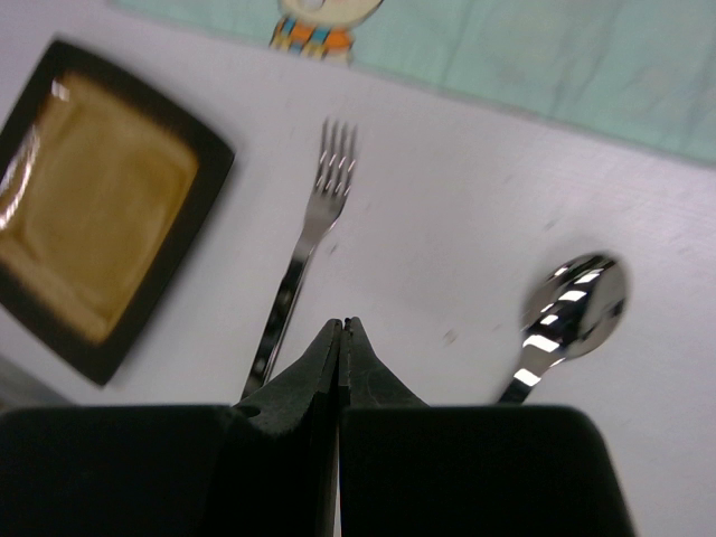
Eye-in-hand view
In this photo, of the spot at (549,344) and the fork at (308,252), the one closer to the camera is the spot at (549,344).
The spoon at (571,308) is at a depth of eight inches.
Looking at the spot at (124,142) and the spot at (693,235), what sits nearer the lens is the spot at (693,235).
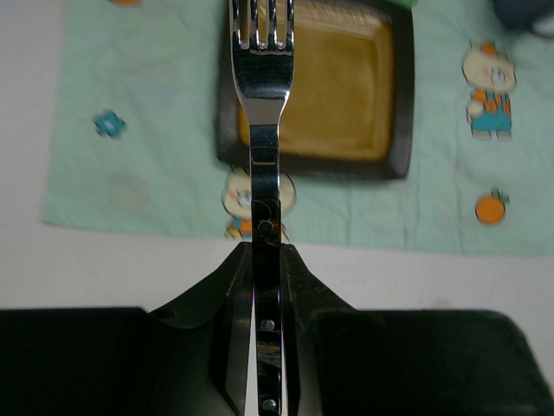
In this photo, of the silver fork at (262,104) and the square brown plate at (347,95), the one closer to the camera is the silver fork.
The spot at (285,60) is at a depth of five inches.
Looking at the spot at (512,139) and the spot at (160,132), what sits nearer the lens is the spot at (160,132).
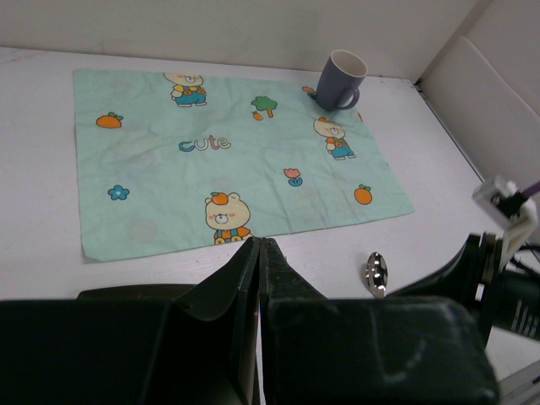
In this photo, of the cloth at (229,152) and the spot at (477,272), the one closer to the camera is the spot at (477,272).
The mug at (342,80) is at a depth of twenty-five inches.
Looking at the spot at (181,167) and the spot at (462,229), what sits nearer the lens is the spot at (181,167).
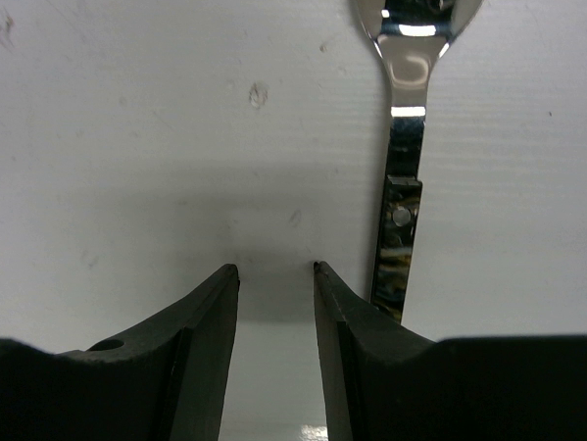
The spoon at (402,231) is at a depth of six inches.
